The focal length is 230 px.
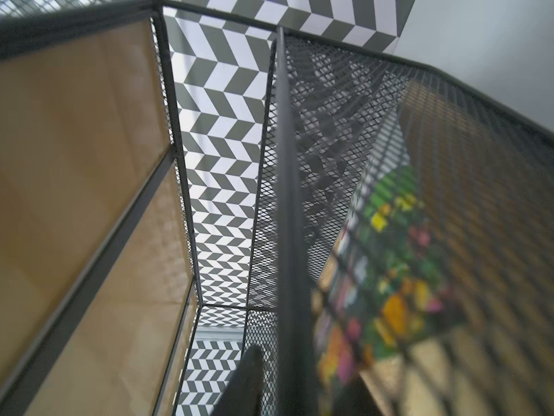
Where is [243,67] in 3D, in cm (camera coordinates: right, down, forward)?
(-3.3, -13.0, 23.3)

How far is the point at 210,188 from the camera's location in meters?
0.35

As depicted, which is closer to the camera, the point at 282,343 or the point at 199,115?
the point at 282,343

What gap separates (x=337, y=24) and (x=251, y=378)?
0.24 metres

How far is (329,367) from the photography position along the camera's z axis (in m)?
0.07

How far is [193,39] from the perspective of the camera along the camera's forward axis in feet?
0.70

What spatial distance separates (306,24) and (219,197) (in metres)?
0.23

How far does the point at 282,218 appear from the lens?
0.09m

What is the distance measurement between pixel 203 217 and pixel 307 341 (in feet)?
1.18

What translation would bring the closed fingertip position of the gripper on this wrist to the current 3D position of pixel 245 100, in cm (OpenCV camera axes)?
(-3.3, -16.1, 16.1)

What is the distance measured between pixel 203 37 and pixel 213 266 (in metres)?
0.41

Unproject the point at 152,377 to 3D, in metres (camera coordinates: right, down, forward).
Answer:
(-0.104, 0.131, 0.186)

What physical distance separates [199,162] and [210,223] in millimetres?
123

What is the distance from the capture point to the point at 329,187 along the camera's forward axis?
0.13 metres

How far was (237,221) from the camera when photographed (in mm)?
398

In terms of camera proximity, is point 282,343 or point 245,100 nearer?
point 282,343

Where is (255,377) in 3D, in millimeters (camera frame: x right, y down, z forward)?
(-7, 52, 75)

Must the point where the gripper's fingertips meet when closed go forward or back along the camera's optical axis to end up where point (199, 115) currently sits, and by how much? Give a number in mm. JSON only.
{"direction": "forward", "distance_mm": 170}

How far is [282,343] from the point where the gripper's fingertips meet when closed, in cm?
4.4

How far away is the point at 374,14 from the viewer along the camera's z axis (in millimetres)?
196

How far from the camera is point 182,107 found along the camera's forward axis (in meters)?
0.26

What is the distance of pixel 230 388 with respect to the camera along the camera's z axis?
0.222 feet

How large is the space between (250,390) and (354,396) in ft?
0.10
